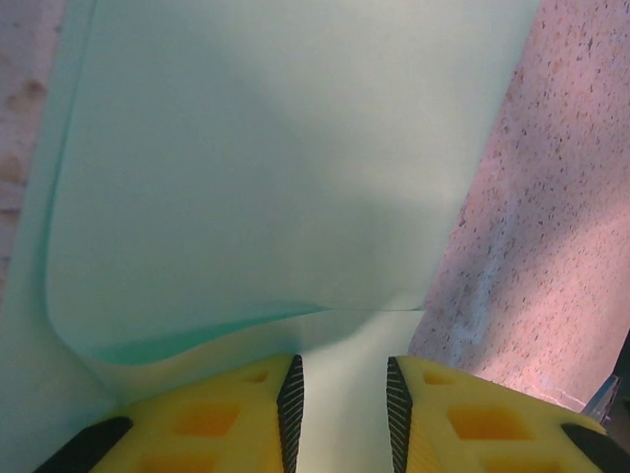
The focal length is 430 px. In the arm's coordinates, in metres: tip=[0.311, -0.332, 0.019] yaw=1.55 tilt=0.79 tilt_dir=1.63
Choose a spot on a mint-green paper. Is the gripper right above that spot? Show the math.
Mint-green paper: pixel (267, 125)
Spot straight below the gripper: (317, 354)
Error right in the picture ≈ -0.010 m
Error up in the picture ≈ 0.055 m
Picture right, in the arm's axes = (cos(yaw), sin(yaw)) = (cos(1.55), sin(1.55)) = (0.021, 1.000)
Picture up, in the arm's axes = (-sin(yaw), cos(yaw)) = (-1.000, 0.021)
Move = error right * picture right + error up * picture up = -0.010 * (0.021, 1.000) + 0.055 * (-1.000, 0.021) = (-0.055, -0.009) m
Goal = tip + move = (0.311, -0.332) + (-0.055, -0.009) = (0.256, -0.341) m
Distance to move = sqrt((-0.055)^2 + (-0.009)^2) = 0.056 m
Lined up (within 0.02 m)? 0.056 >= 0.02, so no
